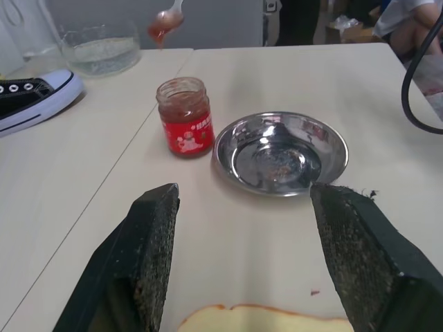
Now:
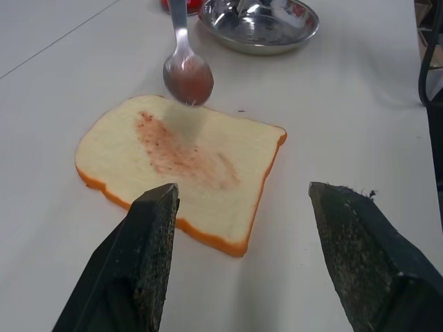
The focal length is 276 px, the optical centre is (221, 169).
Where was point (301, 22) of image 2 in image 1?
[327, 146]
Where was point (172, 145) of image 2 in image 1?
out of view
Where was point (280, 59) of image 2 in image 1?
hidden
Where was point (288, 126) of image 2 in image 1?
hidden
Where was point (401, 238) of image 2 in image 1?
on the gripper
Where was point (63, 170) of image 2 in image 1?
out of view
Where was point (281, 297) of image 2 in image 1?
out of view
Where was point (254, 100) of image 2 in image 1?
[323, 275]
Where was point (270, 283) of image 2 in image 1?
out of view
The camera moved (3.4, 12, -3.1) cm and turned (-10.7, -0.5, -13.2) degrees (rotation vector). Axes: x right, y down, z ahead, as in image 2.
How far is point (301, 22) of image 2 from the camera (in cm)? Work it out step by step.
Same point in image 1: (327, 146)
Lens distortion: small
With the camera's turn undone = (327, 146) rotated by (10.7, 0.5, 13.2) degrees = (341, 119)
Shift in y = 119 - 22 = 97 px
Pixels from centre = 119 - 169 = -50 px
Depth = (focal length * move down - pixels from centre * move ahead) / shift = (276 * 12 - (-50) * (-3.1)) / 97 = (3312 - 155) / 97 = 3157 / 97 = 32.5 cm
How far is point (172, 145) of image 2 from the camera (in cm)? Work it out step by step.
Same point in image 1: out of view, so can't triangulate
Estimated depth ~ 20.1 cm
